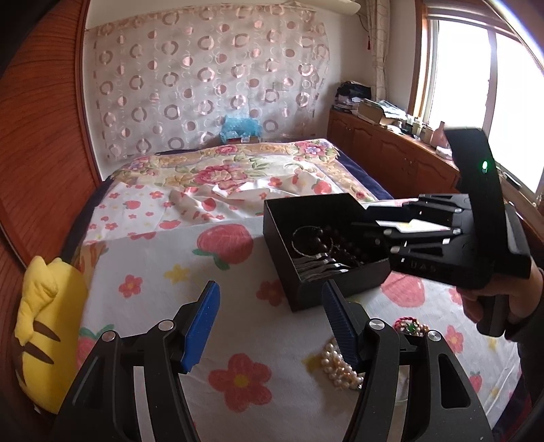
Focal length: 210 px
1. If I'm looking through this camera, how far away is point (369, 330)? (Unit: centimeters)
7.0 centimeters
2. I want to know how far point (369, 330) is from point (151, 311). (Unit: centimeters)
21.4 centimeters
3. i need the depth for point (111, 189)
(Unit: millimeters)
775 millimeters
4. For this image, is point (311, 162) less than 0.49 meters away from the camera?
no
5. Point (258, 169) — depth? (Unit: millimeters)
1075 millimeters
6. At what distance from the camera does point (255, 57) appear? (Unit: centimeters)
139.7 centimeters
